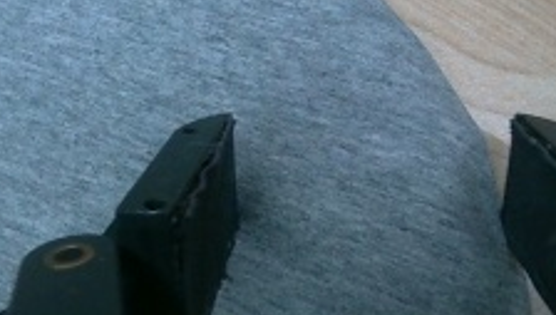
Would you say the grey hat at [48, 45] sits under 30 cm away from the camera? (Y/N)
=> Y
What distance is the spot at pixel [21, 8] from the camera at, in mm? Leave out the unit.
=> 120
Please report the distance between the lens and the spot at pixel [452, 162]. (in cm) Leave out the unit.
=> 10.5
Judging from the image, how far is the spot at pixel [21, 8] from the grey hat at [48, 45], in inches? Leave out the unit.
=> 0.4
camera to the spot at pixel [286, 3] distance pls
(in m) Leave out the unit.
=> 0.112
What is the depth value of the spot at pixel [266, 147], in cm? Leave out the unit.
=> 11.0
